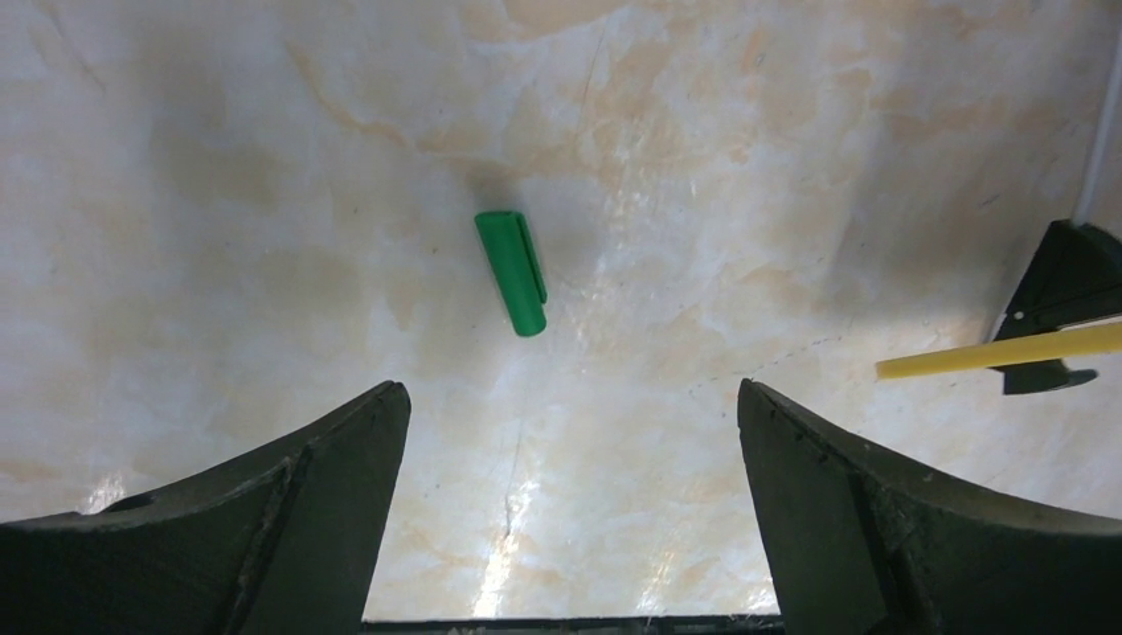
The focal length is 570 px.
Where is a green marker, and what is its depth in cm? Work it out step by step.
Position in the image: (504, 232)
Edges: (496, 210), (540, 331)
Apparent size = sqrt((540 - 496)**2 + (331 - 210)**2) = 129 px
Actual size ~ 4.1 cm
Depth = focal length * actual size / apparent size = 570 * 4.1 / 129 = 18.1 cm
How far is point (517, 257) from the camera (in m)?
0.171
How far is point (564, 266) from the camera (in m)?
0.187
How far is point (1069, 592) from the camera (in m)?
0.050
